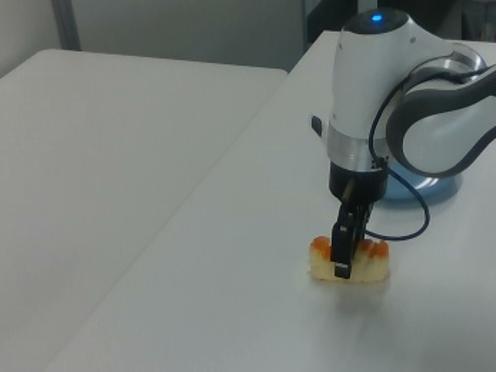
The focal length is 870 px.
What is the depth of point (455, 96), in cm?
88.2
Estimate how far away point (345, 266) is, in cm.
114.2
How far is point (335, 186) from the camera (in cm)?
109.0
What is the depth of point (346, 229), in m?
1.081
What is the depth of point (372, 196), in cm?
108.4
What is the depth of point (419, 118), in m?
0.895
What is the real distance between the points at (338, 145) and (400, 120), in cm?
14.0
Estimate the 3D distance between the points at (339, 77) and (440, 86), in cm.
12.9
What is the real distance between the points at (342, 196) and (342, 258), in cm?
8.1
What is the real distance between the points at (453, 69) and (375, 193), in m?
0.200
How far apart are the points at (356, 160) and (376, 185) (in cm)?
5.3
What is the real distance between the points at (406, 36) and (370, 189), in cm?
20.1
